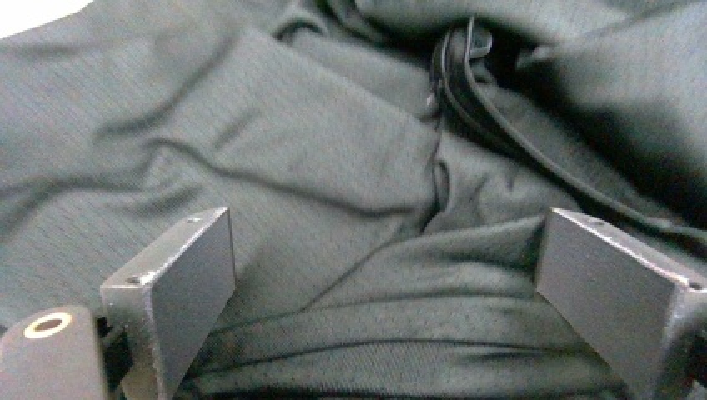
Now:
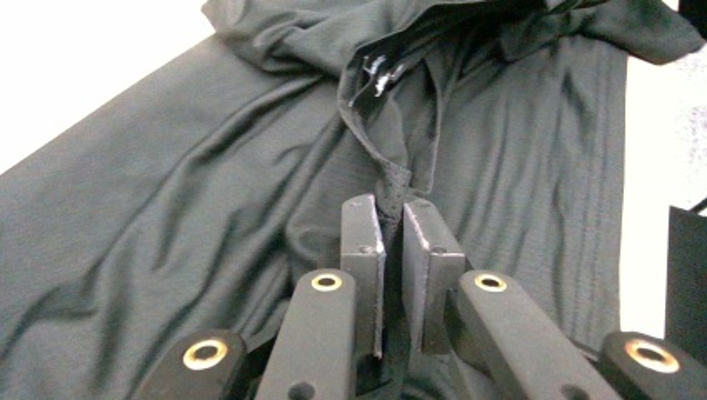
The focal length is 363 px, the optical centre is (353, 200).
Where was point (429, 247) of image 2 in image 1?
moved
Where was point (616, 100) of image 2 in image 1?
out of view
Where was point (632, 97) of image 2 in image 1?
out of view
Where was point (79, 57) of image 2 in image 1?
out of view
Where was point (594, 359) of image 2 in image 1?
on the gripper
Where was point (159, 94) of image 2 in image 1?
out of view
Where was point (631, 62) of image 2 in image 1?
out of view
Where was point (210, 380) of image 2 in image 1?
on the gripper
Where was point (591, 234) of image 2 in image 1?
out of view
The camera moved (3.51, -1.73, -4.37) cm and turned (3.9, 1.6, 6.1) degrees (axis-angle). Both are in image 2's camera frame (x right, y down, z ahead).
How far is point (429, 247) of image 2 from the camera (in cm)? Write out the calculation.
Match in image 1: it moved, so can't triangulate
Depth by eye ~ 8.1 cm
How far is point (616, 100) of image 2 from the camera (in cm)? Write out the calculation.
Match in image 1: out of view, so can't triangulate
Depth by eye ~ 20.5 cm
